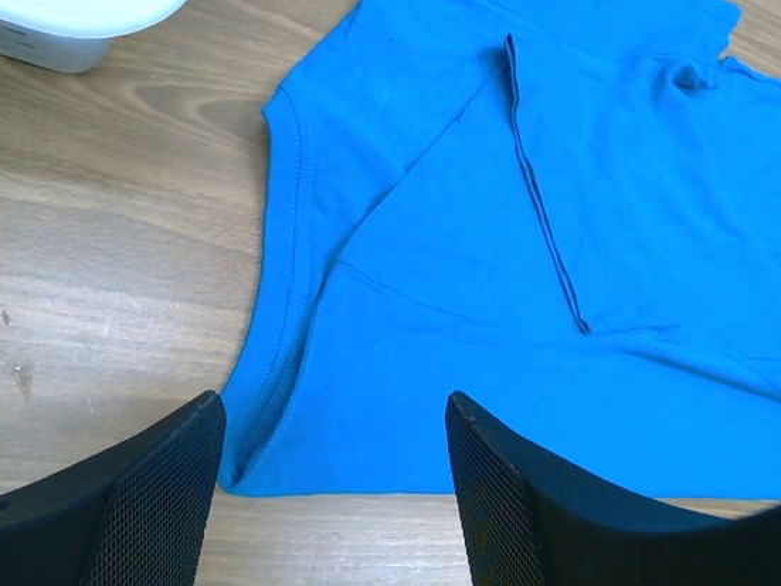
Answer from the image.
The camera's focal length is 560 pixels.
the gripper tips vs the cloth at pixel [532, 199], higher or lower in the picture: lower
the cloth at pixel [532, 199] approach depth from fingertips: 178 millimetres
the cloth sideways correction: right by 107 millimetres
